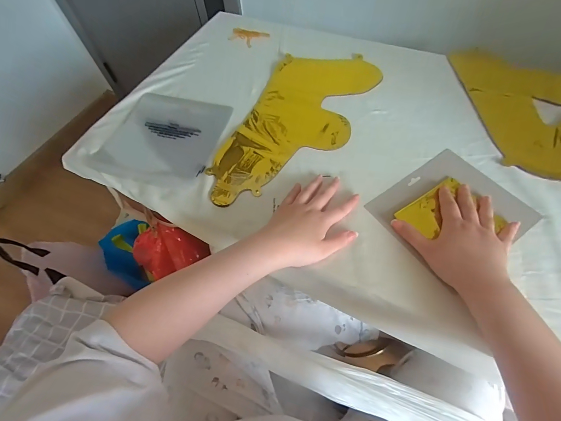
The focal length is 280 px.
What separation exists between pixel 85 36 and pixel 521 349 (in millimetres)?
2038

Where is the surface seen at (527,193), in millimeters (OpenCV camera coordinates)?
(374, -26, 422)

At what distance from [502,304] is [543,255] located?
13.4cm

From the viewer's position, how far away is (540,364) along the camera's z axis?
270 millimetres

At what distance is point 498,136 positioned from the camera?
482 mm

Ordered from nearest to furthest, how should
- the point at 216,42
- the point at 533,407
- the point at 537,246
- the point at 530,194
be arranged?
the point at 533,407, the point at 537,246, the point at 530,194, the point at 216,42

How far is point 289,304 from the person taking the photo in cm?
55.8

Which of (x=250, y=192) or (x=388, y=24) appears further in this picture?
(x=388, y=24)

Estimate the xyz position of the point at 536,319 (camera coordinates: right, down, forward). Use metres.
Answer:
(0.269, 0.115, 0.292)

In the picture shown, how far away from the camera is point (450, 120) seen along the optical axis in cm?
50.2

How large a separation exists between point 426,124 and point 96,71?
87.03 inches

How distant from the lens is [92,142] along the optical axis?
0.52m

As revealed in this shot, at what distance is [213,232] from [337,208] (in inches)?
7.50

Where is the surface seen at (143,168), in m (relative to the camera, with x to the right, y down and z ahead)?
(-0.239, -0.073, 0.486)

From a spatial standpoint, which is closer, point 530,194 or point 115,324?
point 115,324

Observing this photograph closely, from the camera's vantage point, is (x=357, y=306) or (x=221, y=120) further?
(x=221, y=120)

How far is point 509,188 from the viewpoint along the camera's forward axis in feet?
1.41

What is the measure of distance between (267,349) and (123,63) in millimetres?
1717

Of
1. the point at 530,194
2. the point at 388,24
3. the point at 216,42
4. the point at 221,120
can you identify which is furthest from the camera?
the point at 388,24

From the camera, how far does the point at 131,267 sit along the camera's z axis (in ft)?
3.22

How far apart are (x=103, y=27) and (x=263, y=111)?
136.5 centimetres

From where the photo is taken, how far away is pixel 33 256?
0.95m

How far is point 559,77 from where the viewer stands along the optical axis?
21.74 inches
